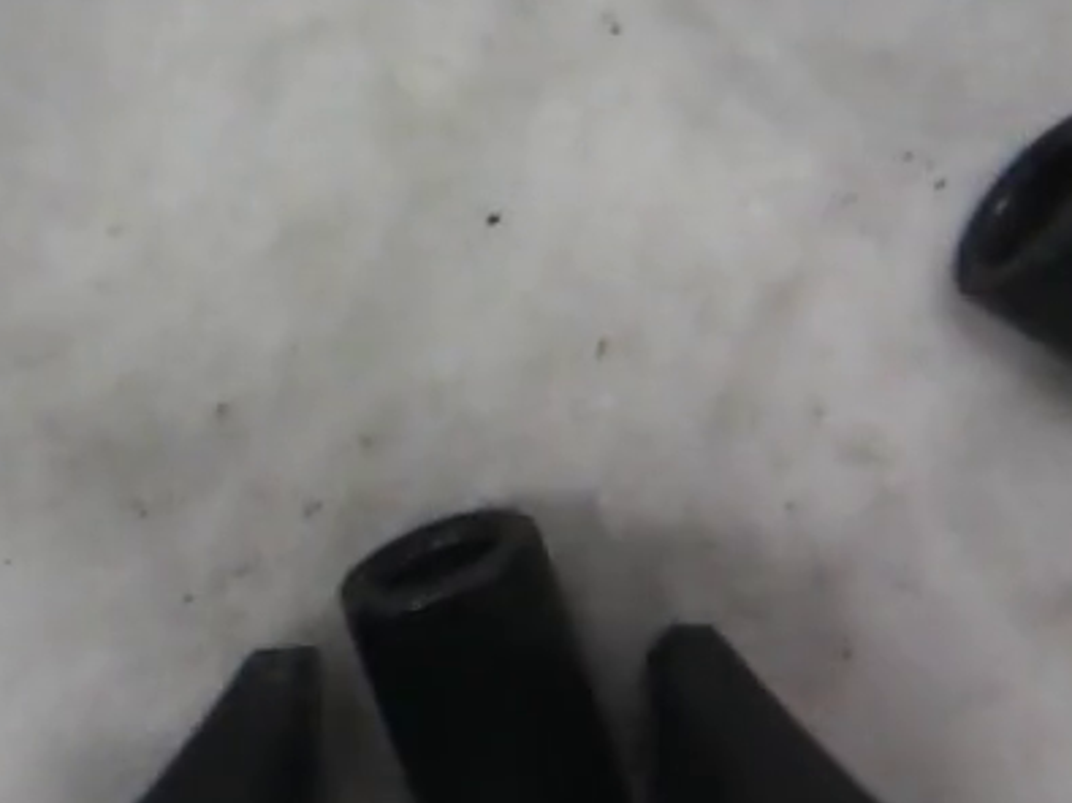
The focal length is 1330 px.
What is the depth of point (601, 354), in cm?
11.9
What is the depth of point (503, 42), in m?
0.114
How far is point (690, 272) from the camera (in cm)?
11.7
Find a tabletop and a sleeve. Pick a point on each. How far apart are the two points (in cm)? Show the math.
Tabletop: pixel (4, 145), depth: about 11.6 cm
Sleeve: pixel (489, 779), depth: about 10.8 cm
Difference in the image plane: about 6.7 cm
Depth difference = 11.6 - 10.8 = 0.8 cm
Total distance = sqrt(difference in the image plane^2 + depth difference^2) = sqrt(6.7^2 + 0.8^2) = 6.7 cm
